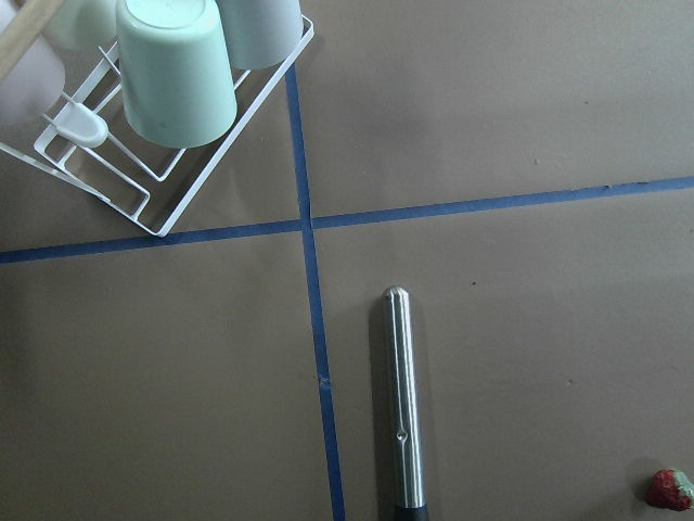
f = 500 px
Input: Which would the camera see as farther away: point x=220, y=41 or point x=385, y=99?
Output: point x=385, y=99
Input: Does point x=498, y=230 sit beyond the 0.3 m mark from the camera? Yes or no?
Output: yes
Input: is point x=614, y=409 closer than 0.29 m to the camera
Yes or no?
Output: no
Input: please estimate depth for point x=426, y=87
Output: about 0.444 m
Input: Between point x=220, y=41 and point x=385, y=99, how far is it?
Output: about 0.176 m
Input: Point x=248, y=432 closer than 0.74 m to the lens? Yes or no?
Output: yes
